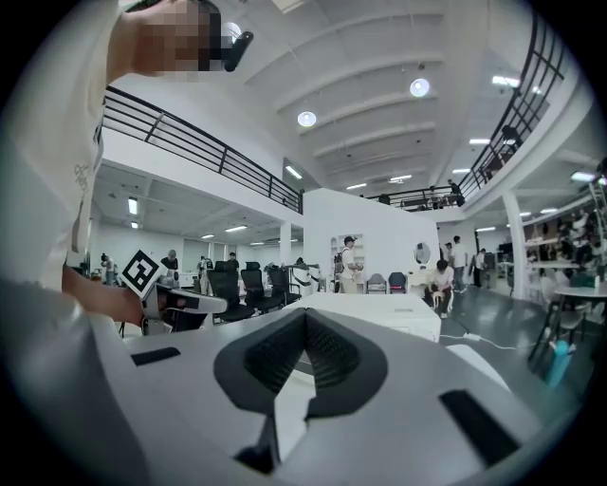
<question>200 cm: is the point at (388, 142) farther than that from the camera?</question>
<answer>Yep</answer>
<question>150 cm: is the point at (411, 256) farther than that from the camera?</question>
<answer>Yep</answer>
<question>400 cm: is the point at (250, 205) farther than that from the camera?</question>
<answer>Nope</answer>
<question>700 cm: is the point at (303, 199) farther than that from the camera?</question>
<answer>Nope</answer>
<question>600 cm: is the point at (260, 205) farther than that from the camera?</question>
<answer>Nope</answer>
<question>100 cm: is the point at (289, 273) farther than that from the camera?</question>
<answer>Yep</answer>
